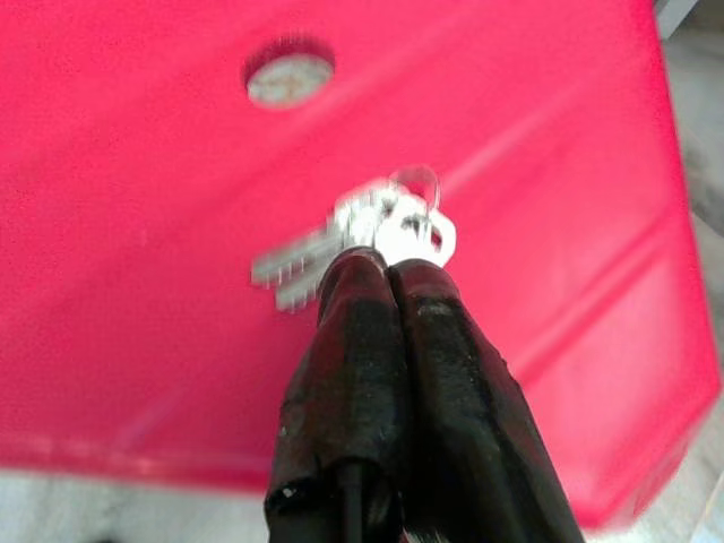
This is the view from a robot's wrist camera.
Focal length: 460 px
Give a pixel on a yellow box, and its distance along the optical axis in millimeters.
I don't see a yellow box.
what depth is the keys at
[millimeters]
Estimated at 131 mm.
